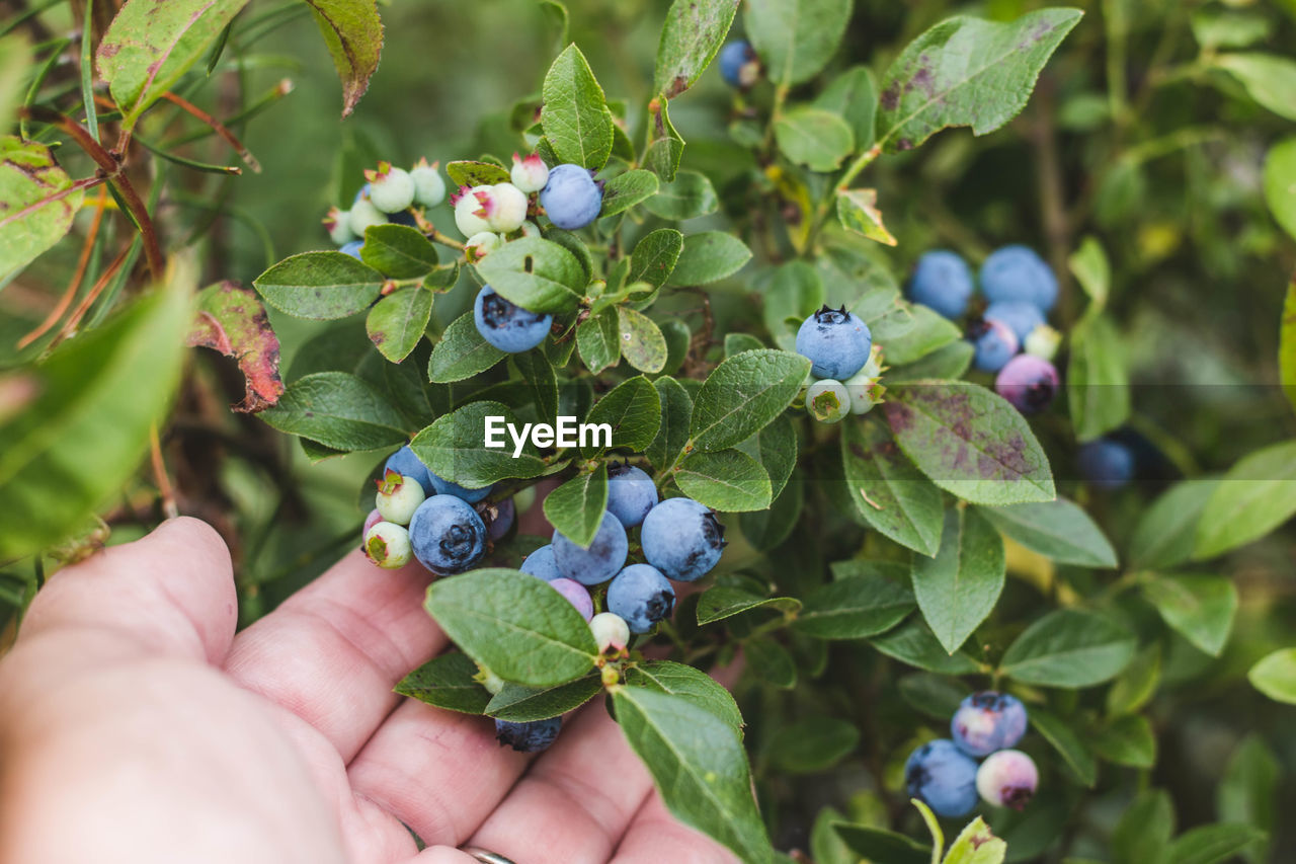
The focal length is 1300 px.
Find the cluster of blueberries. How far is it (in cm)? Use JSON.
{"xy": [558, 563], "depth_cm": 16.6}
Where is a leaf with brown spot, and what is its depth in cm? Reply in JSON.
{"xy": [240, 340], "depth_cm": 17.7}
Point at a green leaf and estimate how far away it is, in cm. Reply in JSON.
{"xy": [968, 75], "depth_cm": 18.6}
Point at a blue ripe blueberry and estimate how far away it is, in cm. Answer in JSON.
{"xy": [681, 539], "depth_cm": 16.2}
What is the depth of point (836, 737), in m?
0.213
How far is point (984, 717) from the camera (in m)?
0.192
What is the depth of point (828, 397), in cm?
17.0
